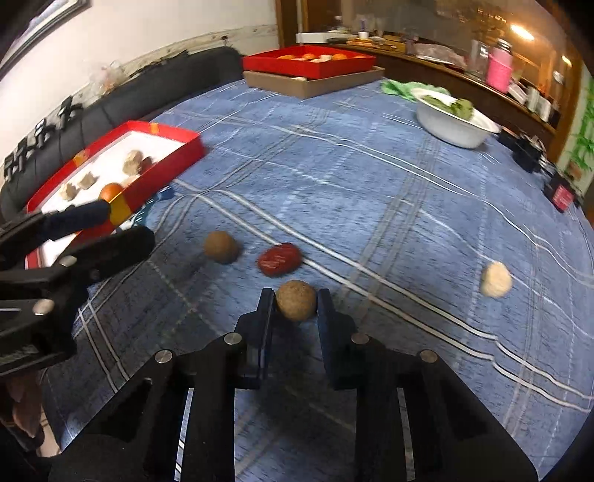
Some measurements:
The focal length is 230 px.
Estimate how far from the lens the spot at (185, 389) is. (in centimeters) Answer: Roughly 6.1 centimeters.
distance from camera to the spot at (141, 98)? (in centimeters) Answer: Its depth is about 79.1 centimeters.
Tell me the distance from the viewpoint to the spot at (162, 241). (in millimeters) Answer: Looks like 165 millimeters.
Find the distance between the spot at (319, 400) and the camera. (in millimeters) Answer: Maybe 94 millimeters.
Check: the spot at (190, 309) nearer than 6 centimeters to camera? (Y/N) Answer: N
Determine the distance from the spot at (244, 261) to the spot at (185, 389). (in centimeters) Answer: Approximately 9.6 centimeters.
